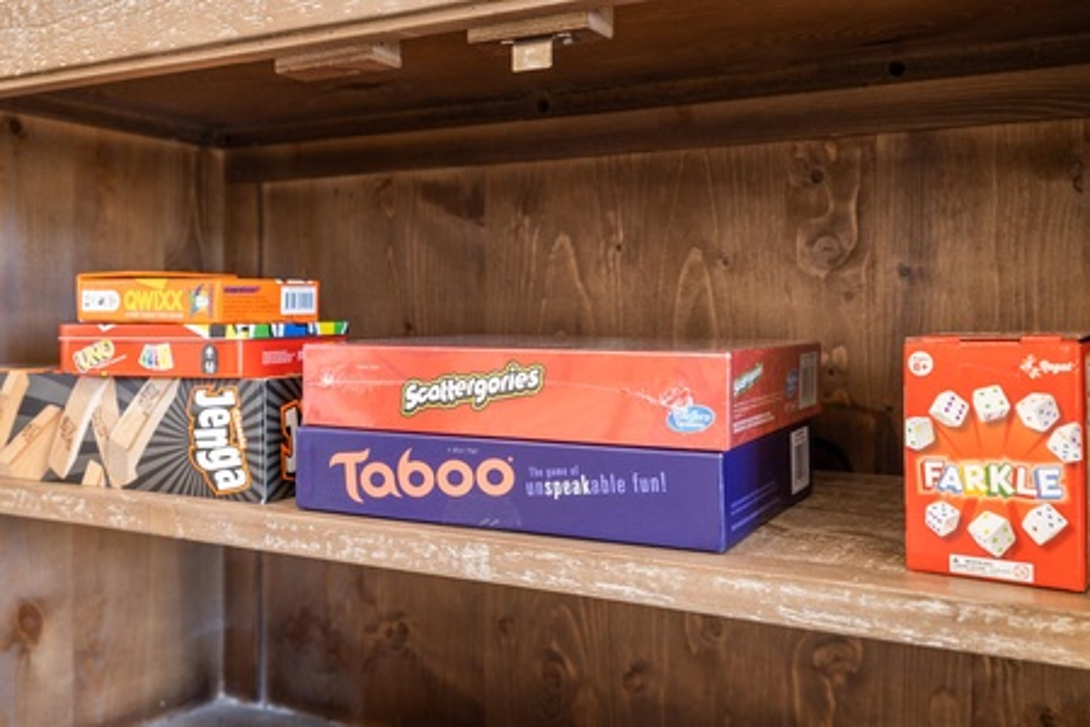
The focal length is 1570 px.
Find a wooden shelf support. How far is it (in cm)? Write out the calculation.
Pixel: (342, 61)
Edges: (277, 69), (400, 54)
Apparent size = √((400 - 277)² + (69 - 54)²) = 124 px
Actual size ≈ 7.7 cm
Depth = focal length × actual size / apparent size = 1570 × 7.7 / 124 = 97.5 cm
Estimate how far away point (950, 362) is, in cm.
85.1
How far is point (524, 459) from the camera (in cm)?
95.2
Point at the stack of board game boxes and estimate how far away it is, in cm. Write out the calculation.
Pixel: (563, 434)
Edges: (301, 430), (805, 439)
Apparent size = √((805 - 301)² + (439 - 430)²) = 504 px
Actual size ≈ 30.6 cm
Depth = focal length × actual size / apparent size = 1570 × 30.6 / 504 = 95.3 cm
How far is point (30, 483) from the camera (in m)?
1.133
